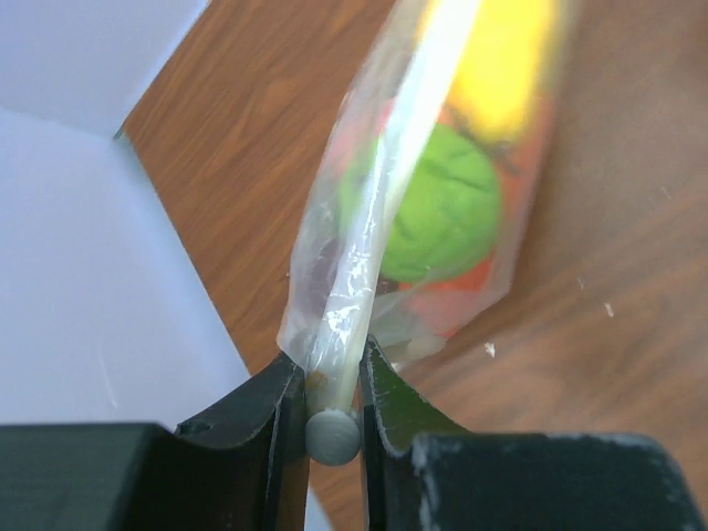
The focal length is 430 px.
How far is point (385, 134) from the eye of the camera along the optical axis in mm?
126

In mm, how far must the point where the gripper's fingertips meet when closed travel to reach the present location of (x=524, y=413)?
235

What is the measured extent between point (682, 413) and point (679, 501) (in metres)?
0.319

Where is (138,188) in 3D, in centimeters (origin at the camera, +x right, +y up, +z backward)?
(-28.3, 10.2, -54.5)

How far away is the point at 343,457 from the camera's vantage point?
0.349 ft

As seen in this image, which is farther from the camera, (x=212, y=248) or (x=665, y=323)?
(x=212, y=248)

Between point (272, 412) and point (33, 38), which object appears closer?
point (272, 412)

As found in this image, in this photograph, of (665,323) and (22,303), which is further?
(22,303)

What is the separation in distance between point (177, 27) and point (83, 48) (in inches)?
4.09

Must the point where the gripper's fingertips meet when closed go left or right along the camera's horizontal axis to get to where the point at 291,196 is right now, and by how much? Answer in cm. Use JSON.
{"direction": "left", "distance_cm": 6.1}

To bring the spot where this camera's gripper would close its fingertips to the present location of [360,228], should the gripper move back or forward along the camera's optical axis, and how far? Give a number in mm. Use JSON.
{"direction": "back", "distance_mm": 27}

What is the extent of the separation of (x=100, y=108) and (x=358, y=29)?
35.2cm

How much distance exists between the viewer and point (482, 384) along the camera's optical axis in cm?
33.8

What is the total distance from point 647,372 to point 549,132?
0.182 meters

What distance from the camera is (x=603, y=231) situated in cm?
30.2

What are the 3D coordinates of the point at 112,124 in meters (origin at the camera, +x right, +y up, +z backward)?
(-0.326, 0.190, -0.559)

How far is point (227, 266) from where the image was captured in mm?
466

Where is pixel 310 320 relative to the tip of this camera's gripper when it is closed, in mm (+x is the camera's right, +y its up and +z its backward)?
(-6, 10, 26)

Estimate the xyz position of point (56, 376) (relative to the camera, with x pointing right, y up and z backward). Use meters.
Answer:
(-0.242, -0.086, -0.340)

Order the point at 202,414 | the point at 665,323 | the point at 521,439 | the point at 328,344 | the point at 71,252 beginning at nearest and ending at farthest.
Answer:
1. the point at 521,439
2. the point at 202,414
3. the point at 328,344
4. the point at 665,323
5. the point at 71,252

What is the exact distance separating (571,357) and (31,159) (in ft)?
1.819

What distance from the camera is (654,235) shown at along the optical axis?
0.946ft

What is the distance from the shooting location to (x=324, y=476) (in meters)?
0.403

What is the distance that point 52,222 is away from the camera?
1.395ft

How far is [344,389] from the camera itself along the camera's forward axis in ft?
0.365

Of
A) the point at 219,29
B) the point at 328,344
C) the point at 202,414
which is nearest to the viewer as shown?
the point at 202,414

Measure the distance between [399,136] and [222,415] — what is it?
0.089 m
